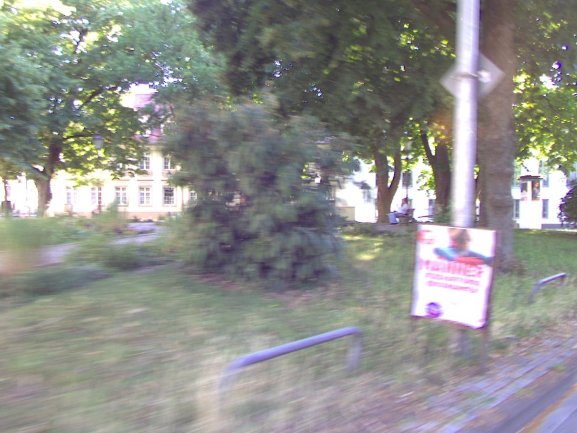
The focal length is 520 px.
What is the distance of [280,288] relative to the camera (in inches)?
271

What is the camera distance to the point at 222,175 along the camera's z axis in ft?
23.5

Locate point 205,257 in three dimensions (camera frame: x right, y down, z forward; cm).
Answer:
(-115, 54, 703)

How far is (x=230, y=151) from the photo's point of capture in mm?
6403

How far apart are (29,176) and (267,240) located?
23.5 metres

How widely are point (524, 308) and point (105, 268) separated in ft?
17.6

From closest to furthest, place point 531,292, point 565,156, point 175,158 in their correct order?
point 175,158, point 531,292, point 565,156

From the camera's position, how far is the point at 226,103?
281 inches

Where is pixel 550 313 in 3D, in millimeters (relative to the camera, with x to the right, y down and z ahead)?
(3334, 1198, 7299)

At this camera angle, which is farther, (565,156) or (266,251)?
(565,156)

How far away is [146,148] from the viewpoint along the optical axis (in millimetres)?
6804

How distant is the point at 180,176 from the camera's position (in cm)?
744

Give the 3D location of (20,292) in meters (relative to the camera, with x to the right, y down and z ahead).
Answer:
(-2.73, 0.75, 4.93)

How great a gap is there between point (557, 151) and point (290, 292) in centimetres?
3549

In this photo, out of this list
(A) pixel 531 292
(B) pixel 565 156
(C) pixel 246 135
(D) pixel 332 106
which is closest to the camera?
(C) pixel 246 135

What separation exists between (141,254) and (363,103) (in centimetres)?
558

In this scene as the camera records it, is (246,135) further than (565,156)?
No

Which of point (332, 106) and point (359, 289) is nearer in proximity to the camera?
point (359, 289)

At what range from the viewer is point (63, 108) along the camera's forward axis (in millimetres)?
25157

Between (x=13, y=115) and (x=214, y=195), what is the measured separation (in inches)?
615

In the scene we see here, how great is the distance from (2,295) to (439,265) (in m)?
4.21

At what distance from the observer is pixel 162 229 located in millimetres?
10976

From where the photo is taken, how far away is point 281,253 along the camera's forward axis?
684 centimetres
